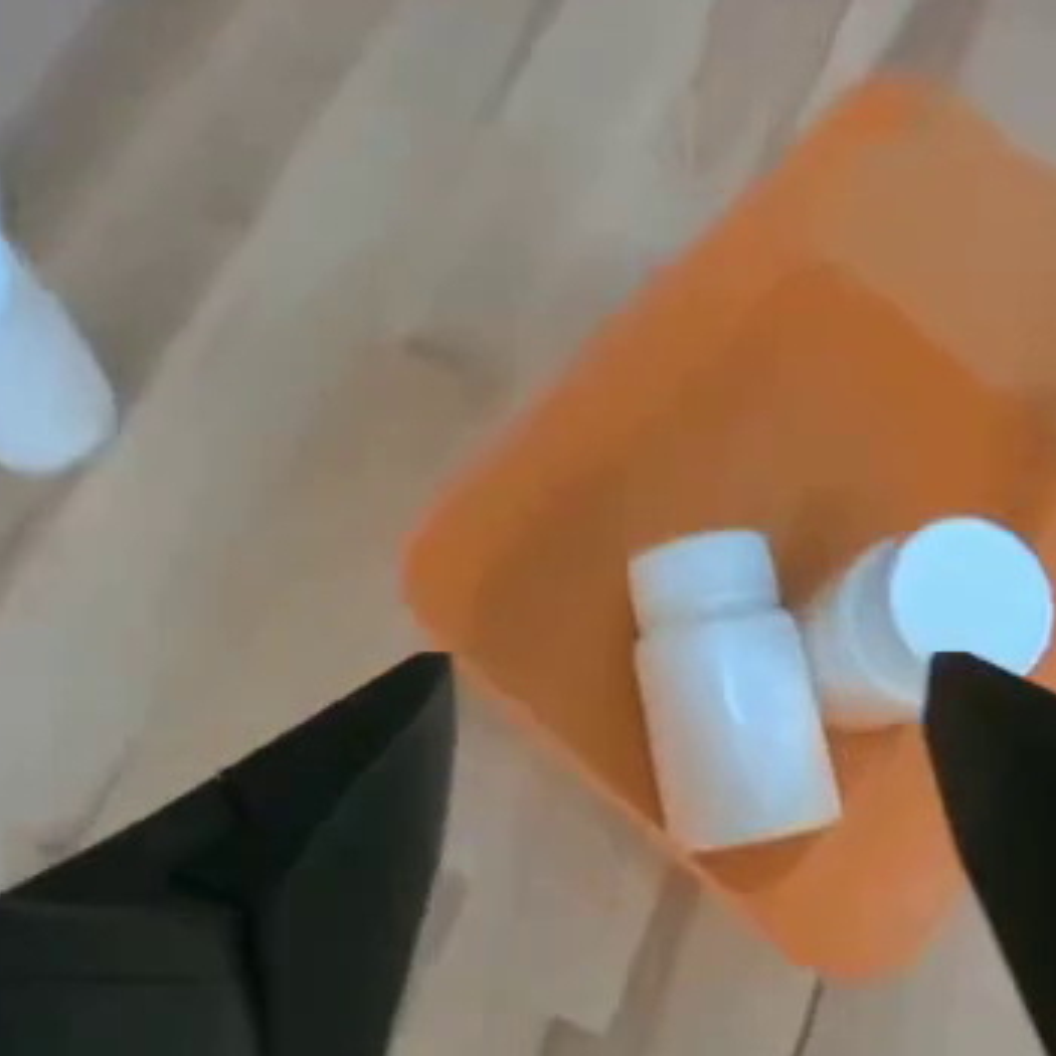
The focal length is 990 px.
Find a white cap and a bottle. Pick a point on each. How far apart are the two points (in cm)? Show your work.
White cap: at (704, 574), depth ≈ 22.8 cm
Bottle: at (743, 773), depth ≈ 21.5 cm
Difference across the image ≈ 4.4 cm
Depth difference = 22.8 - 21.5 = 1.3 cm
Straight-line distance = √(difference across the image² + depth difference²) = √(4.4² + 1.3²) = 4.6 cm
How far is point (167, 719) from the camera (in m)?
0.243
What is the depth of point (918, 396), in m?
0.297
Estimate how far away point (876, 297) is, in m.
0.305
